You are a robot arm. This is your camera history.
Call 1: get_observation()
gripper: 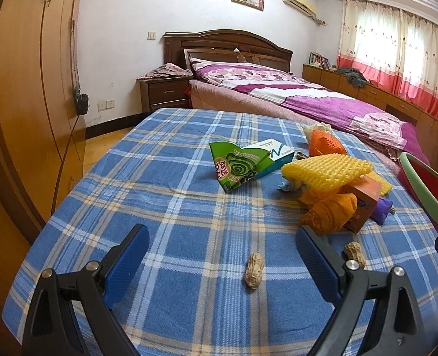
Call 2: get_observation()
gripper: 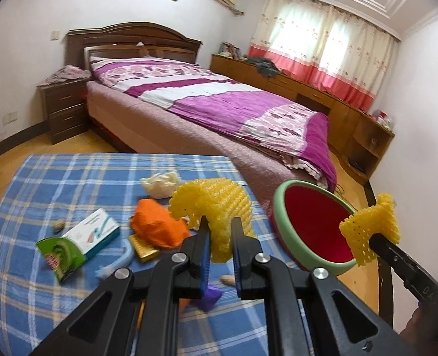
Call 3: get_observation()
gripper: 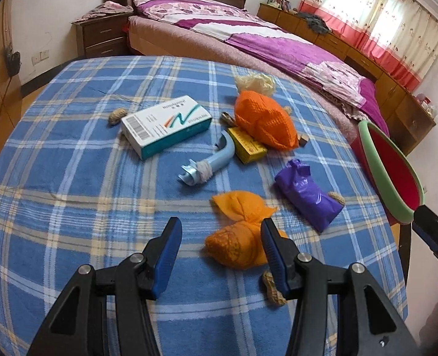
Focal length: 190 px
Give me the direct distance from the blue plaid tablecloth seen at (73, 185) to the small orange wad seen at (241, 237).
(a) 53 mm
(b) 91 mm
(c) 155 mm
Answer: (c) 155 mm
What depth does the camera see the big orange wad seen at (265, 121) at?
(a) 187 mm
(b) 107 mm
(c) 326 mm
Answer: (a) 187 mm
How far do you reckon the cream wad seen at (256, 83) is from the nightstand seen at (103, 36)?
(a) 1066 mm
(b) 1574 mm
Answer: (b) 1574 mm
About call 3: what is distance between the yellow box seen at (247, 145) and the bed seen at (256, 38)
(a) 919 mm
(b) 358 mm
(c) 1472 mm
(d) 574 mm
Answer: (a) 919 mm
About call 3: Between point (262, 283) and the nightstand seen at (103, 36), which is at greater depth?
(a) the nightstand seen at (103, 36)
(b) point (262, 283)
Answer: (a) the nightstand seen at (103, 36)
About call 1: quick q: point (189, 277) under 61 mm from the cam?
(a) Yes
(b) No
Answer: (b) No
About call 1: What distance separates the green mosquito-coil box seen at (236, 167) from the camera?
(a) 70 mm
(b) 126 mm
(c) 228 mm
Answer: (c) 228 mm
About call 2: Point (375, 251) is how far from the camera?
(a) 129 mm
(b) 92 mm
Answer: (a) 129 mm
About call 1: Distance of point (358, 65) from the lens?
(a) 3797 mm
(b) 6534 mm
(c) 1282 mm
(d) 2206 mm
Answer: (d) 2206 mm
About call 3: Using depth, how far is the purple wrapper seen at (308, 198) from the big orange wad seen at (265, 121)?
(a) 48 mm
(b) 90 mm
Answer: (b) 90 mm
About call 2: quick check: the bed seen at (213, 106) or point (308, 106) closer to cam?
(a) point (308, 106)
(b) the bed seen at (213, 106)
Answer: (b) the bed seen at (213, 106)
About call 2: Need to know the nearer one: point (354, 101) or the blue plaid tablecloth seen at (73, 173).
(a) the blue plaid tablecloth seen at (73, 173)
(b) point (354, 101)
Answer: (a) the blue plaid tablecloth seen at (73, 173)
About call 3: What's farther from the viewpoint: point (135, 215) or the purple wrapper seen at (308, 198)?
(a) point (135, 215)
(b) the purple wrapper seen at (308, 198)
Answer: (b) the purple wrapper seen at (308, 198)
